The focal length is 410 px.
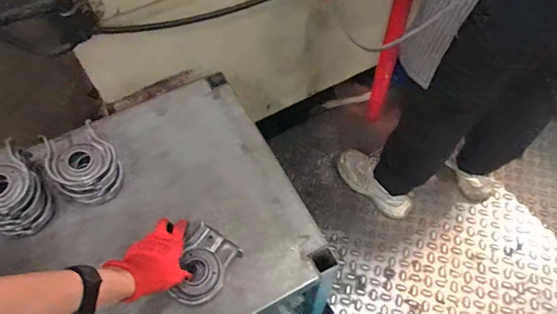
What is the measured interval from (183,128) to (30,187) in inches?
11.79

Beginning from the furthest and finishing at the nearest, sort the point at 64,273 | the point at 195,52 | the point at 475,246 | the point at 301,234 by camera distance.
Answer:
the point at 475,246 > the point at 195,52 > the point at 301,234 > the point at 64,273

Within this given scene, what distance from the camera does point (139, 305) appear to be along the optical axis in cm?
65.4

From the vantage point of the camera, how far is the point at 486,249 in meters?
1.151

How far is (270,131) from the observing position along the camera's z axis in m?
1.378

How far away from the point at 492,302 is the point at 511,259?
144 mm

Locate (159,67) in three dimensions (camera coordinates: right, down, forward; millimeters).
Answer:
(-270, -203, 920)

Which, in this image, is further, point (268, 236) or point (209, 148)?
point (209, 148)

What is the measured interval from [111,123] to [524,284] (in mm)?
1120

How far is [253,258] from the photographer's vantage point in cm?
70.9

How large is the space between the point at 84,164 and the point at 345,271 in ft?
2.385

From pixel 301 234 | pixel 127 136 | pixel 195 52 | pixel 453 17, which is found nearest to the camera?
pixel 453 17

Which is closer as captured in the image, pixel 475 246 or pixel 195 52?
pixel 195 52

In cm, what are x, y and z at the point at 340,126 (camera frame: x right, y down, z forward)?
(21.0, -10.4, 137.9)

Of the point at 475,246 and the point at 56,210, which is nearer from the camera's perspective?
the point at 56,210

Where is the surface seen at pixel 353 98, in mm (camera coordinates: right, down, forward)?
(249, -195, 1352)

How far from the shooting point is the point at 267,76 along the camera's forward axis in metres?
1.139

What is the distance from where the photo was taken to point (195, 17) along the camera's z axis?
0.852m

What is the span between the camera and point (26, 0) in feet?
2.020

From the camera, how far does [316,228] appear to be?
0.724 m

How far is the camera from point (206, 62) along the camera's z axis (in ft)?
3.229

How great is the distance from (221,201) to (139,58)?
360 millimetres

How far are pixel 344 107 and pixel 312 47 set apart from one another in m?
0.313
